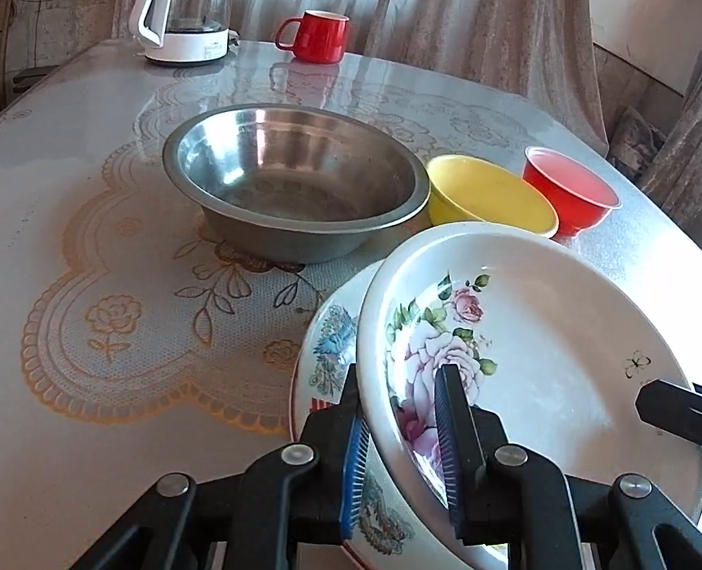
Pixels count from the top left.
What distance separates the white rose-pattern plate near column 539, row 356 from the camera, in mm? 160 mm
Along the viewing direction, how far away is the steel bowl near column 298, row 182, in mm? 310 mm
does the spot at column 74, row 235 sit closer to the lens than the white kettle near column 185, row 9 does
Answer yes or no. Yes
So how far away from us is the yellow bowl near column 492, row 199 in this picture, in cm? 34.8 cm
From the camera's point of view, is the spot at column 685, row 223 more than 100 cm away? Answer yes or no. Yes
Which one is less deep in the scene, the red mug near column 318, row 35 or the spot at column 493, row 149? The spot at column 493, row 149
